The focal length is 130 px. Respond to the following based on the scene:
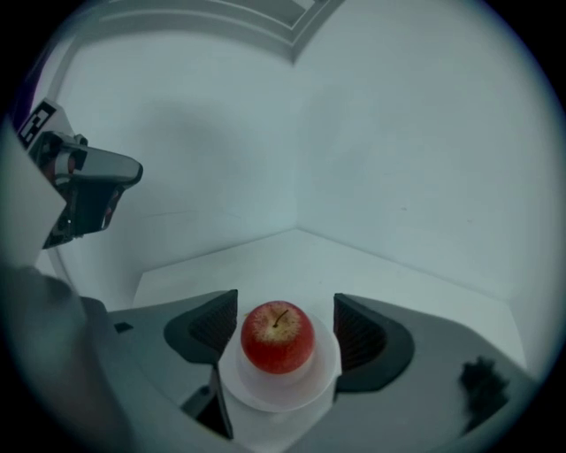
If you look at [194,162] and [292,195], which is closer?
[194,162]

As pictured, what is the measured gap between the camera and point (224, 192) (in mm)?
408

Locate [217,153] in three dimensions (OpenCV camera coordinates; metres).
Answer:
(-0.206, -0.226, 0.365)

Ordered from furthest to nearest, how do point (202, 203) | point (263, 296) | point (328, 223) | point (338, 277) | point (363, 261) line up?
point (328, 223) → point (202, 203) → point (363, 261) → point (338, 277) → point (263, 296)

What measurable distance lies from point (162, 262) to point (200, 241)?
0.146m

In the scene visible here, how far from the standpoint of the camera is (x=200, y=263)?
352 mm

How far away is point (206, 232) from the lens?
1.318ft

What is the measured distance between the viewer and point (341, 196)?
1.351ft

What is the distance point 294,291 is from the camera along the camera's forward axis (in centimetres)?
25.6

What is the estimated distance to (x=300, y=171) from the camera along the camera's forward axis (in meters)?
0.536

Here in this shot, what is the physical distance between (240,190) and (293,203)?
0.780ft

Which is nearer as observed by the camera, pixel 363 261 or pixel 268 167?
pixel 363 261

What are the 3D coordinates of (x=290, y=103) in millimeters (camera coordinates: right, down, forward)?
(29, -523, 453)

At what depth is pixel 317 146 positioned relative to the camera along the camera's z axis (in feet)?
1.443

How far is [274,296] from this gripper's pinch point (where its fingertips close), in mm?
163

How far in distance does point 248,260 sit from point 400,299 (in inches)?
14.84

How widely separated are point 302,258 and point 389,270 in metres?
0.233

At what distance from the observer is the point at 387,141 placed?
0.260 m

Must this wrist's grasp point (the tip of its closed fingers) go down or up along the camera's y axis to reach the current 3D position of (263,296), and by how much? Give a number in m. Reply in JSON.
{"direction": "down", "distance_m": 0.088}

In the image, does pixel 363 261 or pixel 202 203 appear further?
pixel 202 203

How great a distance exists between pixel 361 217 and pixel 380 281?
19.6 cm

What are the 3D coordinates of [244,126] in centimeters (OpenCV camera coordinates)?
(-13.4, -34.0, 38.6)

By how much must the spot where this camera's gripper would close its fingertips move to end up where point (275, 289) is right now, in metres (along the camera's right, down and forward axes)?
(-0.010, 0.081, 0.155)

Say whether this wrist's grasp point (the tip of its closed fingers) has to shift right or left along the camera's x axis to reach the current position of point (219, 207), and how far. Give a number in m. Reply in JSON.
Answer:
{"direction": "left", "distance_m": 0.202}

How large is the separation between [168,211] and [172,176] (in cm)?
10.3

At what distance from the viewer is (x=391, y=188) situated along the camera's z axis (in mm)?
286

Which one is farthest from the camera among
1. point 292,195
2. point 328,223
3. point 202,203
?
point 292,195
